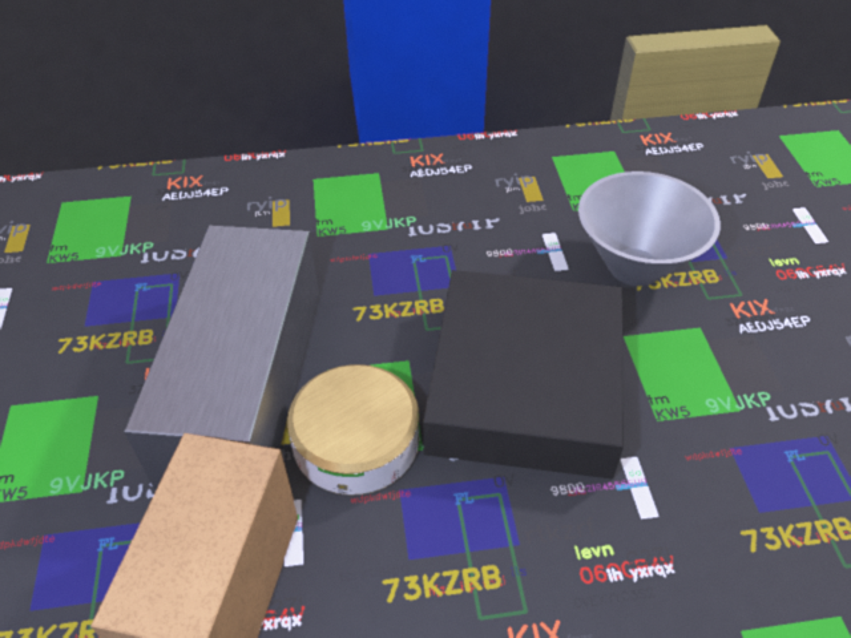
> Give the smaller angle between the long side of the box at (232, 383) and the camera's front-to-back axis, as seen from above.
6°.
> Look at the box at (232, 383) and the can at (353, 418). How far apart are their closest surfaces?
0.3 in.
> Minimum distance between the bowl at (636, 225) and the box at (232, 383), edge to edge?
8.0 in.
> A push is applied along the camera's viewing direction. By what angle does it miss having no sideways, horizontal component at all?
42°.
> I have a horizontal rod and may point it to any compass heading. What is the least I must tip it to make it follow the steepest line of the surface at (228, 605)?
89°.
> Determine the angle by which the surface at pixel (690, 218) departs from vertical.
29°.
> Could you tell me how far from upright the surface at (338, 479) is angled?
0°.
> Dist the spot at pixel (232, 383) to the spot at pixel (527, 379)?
7.5 in.
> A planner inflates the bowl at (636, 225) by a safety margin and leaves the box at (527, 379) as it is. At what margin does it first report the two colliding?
0.8 in.
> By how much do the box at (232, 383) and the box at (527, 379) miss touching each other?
3.8 in.
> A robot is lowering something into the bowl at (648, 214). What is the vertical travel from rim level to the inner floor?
2.1 in.
